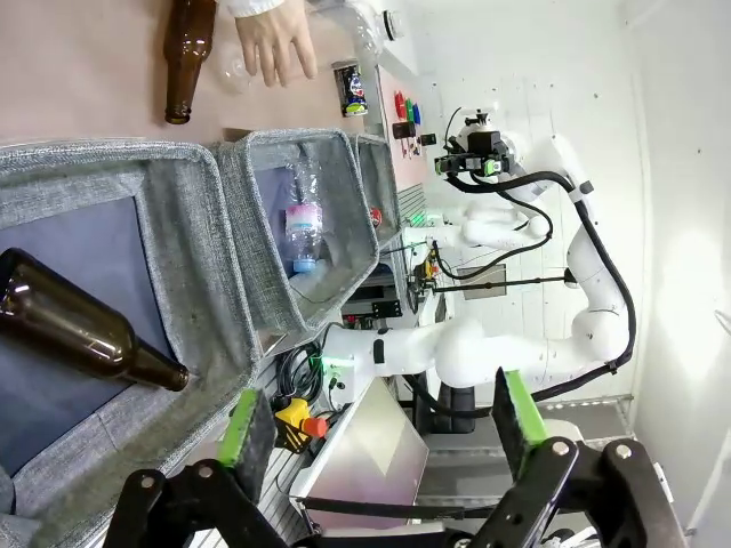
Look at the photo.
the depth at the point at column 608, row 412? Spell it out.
Three thousand six hundred fifty millimetres.

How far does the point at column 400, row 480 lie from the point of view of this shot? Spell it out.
One thousand one hundred twelve millimetres.

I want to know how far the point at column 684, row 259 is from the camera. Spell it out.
Two thousand three hundred fifty-five millimetres.

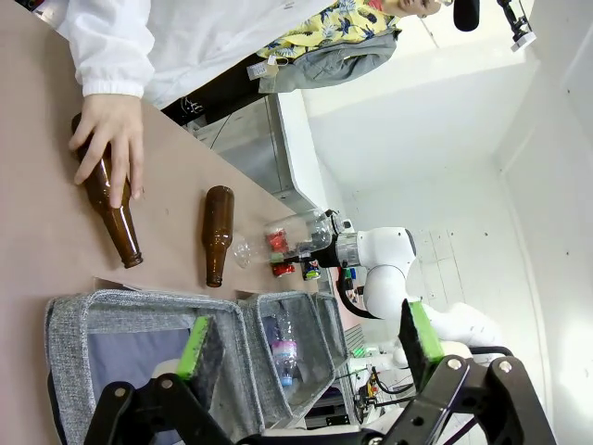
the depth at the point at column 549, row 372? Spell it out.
Two thousand six hundred eighty-three millimetres.

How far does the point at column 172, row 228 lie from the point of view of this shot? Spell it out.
Five hundred two millimetres.

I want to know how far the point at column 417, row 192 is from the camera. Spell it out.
Three thousand three hundred fifty-six millimetres.

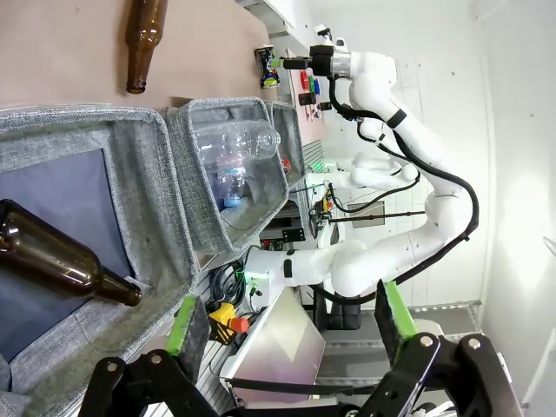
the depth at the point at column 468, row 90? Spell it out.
Two thousand six hundred eighty-five millimetres.

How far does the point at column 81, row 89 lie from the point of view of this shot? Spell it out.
Two hundred ninety-four millimetres.

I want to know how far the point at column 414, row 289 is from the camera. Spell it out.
Three thousand eight hundred two millimetres.

